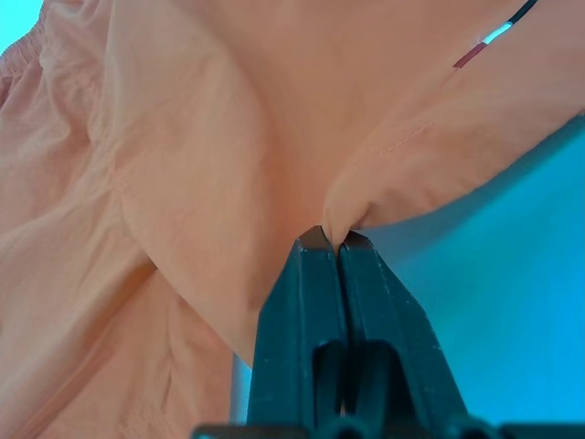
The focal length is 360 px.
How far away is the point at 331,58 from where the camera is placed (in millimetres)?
129

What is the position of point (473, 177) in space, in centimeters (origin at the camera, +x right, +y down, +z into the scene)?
(4.4, -1.0, 8.7)

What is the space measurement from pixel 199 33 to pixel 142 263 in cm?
9.2

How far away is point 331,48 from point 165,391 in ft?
0.430

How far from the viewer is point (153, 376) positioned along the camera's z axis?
0.386ft

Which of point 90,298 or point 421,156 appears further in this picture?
point 90,298

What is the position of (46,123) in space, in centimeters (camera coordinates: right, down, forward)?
(-12.3, -4.9, 17.8)

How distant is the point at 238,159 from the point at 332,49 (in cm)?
5.7

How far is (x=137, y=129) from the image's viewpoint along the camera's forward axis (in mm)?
137

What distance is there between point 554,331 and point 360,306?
0.066m

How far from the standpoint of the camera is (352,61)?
12.6 centimetres

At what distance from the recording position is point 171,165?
126 mm

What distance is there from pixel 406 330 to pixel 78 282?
0.128m

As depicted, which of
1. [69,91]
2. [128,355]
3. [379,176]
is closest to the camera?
[379,176]

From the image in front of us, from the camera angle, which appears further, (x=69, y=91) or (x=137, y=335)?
(x=69, y=91)

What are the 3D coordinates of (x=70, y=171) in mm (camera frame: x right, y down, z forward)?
(-100, -22, 161)

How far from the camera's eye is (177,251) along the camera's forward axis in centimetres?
11.0

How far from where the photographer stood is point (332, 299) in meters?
0.066

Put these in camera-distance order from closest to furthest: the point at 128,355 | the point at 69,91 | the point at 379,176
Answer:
the point at 379,176 < the point at 128,355 < the point at 69,91

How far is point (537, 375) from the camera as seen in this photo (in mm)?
94

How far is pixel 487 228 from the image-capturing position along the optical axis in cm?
9.8
